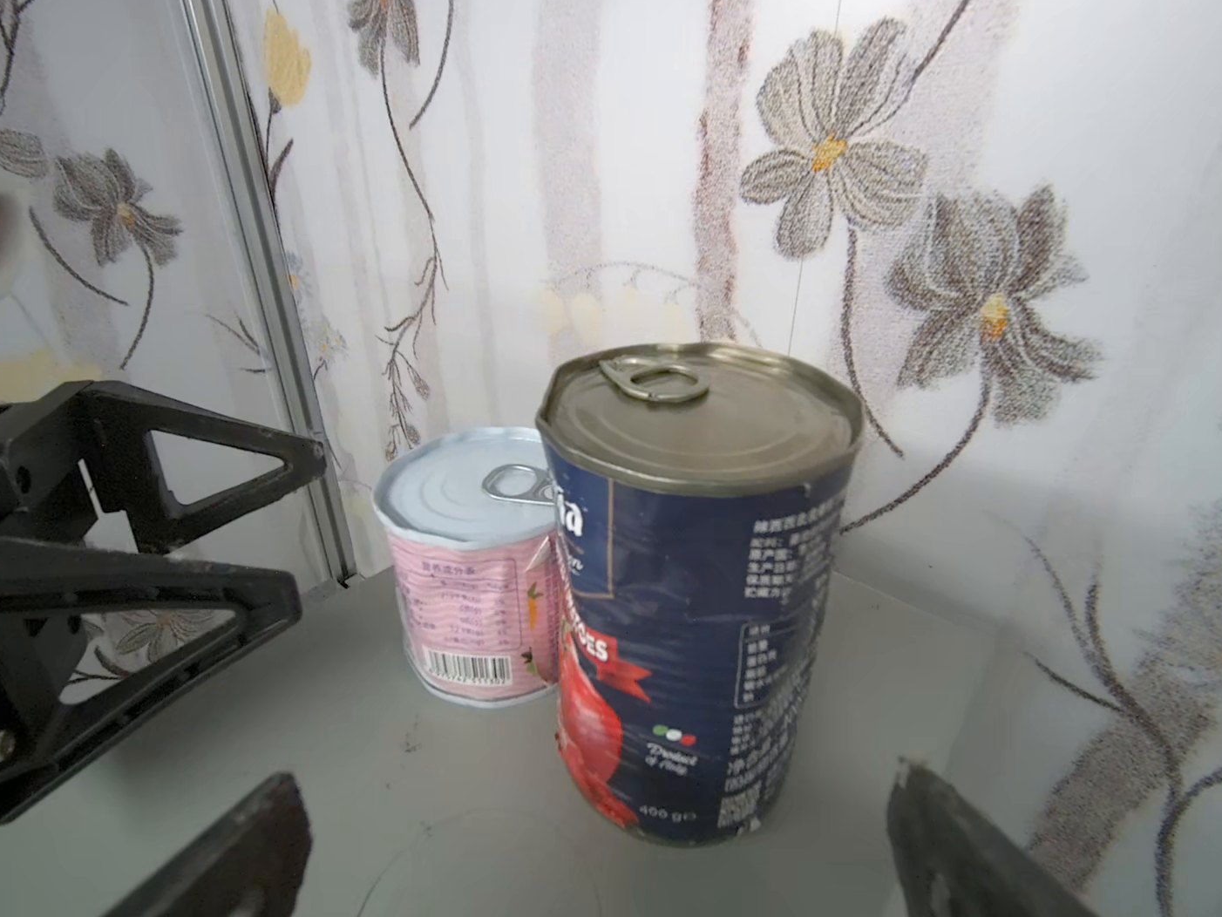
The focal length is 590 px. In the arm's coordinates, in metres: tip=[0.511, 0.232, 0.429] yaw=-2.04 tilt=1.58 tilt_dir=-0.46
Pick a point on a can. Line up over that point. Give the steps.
Can: pixel (699, 438)
Going straight down, the gripper lands: below the picture
Error right in the picture ≈ 0.022 m
Error up in the picture ≈ 0.049 m
Picture right, in the arm's axes = (cos(yaw), sin(yaw)) = (cos(-2.04), sin(-2.04)) = (-0.452, -0.892)
Picture up, in the arm's axes = (-sin(yaw), cos(yaw)) = (0.892, -0.452)
Move = error right × picture right + error up × picture up = 0.022 × (-0.452, -0.892) + 0.049 × (0.892, -0.452) = (0.034, -0.042) m
New position = tip + move = (0.511, 0.232) + (0.034, -0.042) = (0.545, 0.190) m
Length of the move = √(0.034² + (-0.042)²) = 0.054 m
Already lined up (within 0.02 m)? 0.054 ≥ 0.02, so no
